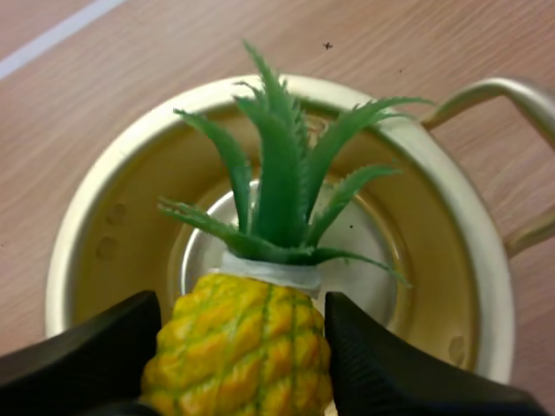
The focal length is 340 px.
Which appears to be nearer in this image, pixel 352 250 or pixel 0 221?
pixel 352 250

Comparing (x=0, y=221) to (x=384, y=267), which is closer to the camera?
(x=384, y=267)

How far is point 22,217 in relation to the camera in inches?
8.63

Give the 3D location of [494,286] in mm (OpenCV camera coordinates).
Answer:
(66, 24, 103)

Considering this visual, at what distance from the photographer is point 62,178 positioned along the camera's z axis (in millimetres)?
218

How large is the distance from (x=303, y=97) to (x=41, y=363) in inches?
4.21

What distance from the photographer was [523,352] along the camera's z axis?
0.164 m

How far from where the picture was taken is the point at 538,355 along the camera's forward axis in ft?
0.536

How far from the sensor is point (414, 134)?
11.3 centimetres

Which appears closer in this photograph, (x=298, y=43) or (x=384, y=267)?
(x=384, y=267)

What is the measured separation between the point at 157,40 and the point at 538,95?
0.209 m

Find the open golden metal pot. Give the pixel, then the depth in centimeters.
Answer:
(81,231), 13.5 centimeters

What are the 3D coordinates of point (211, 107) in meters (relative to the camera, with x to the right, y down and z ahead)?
(-0.025, -0.039, 0.132)

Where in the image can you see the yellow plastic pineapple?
[247, 353]

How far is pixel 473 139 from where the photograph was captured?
0.592 feet

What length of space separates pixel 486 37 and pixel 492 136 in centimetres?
5.6

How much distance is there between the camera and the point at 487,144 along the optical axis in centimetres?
17.9

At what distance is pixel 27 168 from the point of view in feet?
0.731

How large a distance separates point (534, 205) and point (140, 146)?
19.0 centimetres
